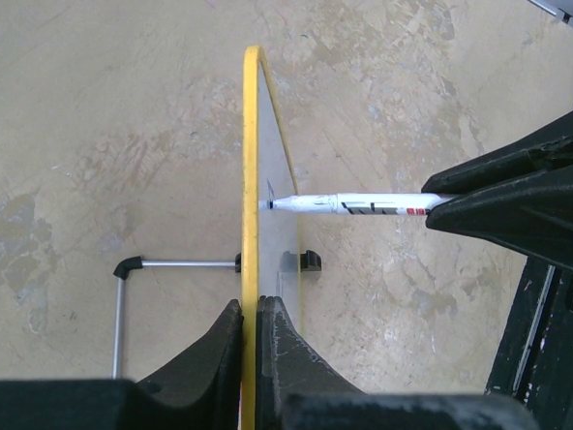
Query: Tell me whether the jaws would still fall short of the white marker once pushed 3 centimeters along their axis. Return a boolean.
Result: true
Query: By how much, and which way, is the white marker off to the side of the gripper, in centimetres? Positive means left.
Result: -3.7
